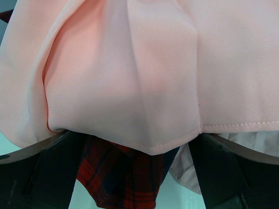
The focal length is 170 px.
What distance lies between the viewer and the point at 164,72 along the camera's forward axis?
10.2cm

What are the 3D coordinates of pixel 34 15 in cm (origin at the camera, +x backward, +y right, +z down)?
(-12.8, -8.0, -6.9)

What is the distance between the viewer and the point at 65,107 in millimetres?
110

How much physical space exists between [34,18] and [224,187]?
173mm

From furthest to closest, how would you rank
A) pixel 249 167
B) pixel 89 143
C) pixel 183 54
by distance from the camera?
pixel 89 143 > pixel 183 54 > pixel 249 167

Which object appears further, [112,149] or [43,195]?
[112,149]

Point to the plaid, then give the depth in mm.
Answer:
(126, 178), 134 mm

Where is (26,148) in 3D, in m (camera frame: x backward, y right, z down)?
(-0.083, -0.056, 0.021)

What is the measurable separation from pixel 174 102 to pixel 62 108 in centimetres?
7.2

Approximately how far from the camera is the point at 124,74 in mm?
103

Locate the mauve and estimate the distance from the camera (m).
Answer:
[187,167], 0.180 m

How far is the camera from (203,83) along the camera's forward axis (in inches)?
4.20

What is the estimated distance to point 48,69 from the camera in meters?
0.122

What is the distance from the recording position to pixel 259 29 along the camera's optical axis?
0.100 metres

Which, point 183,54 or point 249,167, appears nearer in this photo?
point 249,167

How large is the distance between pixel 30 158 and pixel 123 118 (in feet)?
0.170

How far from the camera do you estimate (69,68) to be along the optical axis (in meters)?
0.117

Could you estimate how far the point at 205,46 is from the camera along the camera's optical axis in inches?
4.08

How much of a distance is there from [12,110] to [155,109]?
0.370 ft
